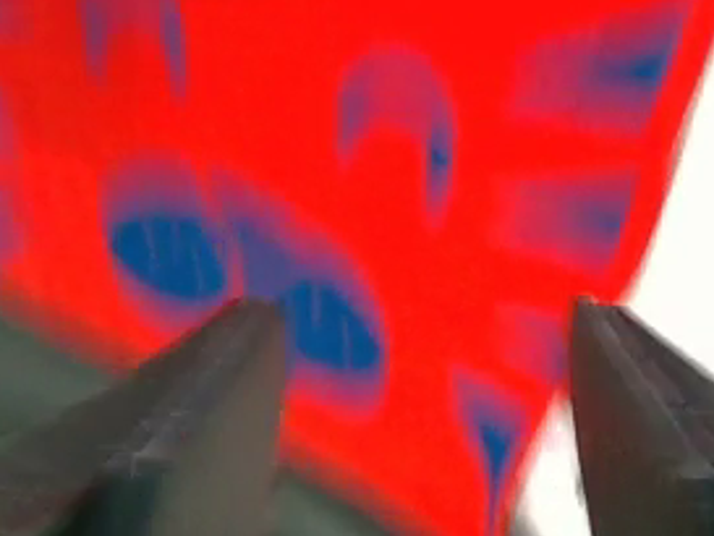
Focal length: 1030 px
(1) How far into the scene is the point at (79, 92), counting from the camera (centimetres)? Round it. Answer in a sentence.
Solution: From the viewpoint of this photo, the point at (79, 92) is 35 cm away.
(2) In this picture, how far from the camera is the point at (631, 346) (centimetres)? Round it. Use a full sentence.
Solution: The distance from the camera to the point at (631, 346) comes out to 12 cm.
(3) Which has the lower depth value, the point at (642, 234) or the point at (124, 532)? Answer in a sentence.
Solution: Of the point at (642, 234) and the point at (124, 532), the shallower in depth is the point at (124, 532).
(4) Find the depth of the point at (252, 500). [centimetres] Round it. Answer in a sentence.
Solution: Seen from the camera, the point at (252, 500) lies at a depth of 13 cm.
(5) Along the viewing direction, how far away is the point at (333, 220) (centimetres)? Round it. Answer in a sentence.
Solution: The point at (333, 220) has a depth from the camera of 32 cm.
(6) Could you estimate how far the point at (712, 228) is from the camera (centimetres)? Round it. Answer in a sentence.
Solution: Measured from the camera, the point at (712, 228) is 27 cm away.
